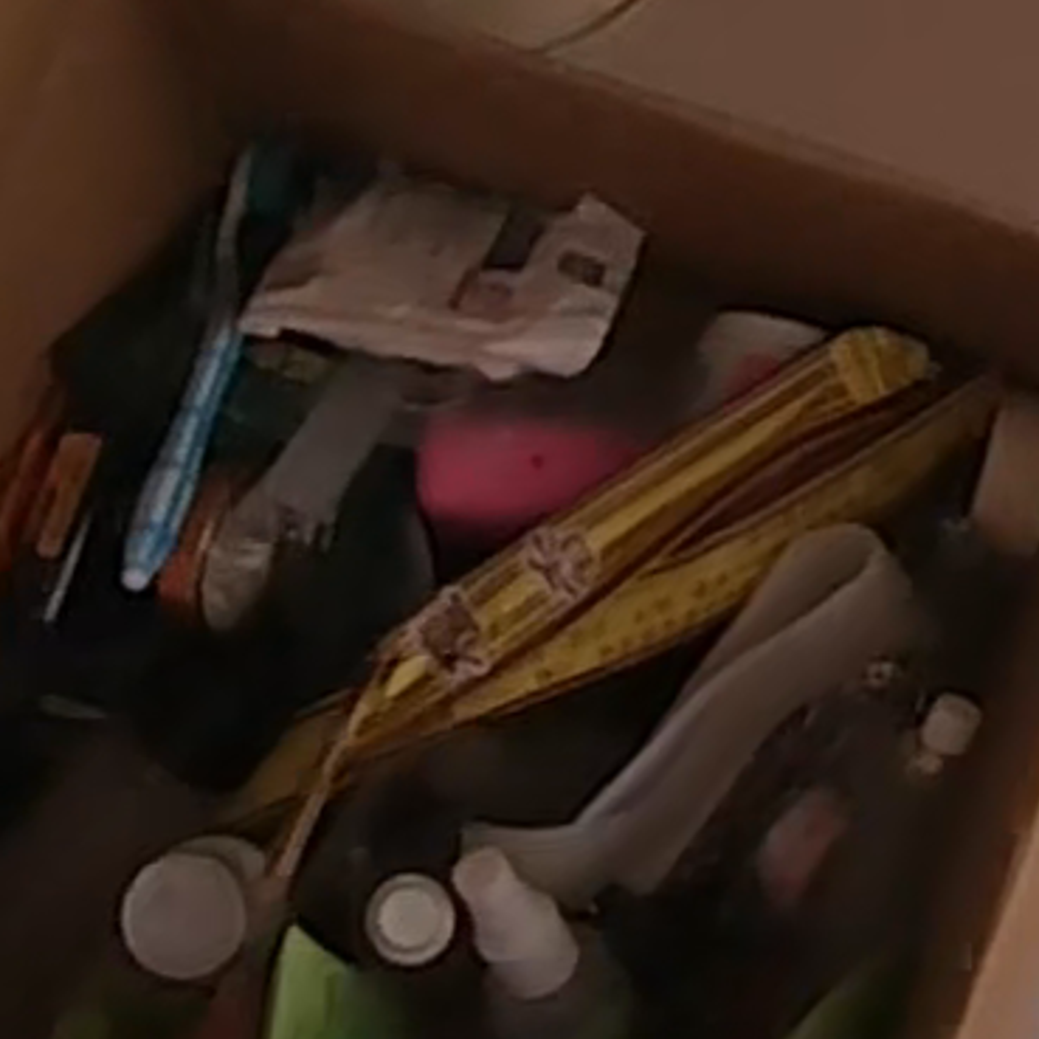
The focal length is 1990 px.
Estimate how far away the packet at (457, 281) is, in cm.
55.4
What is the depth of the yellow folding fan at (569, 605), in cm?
52.7
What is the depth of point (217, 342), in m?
0.545
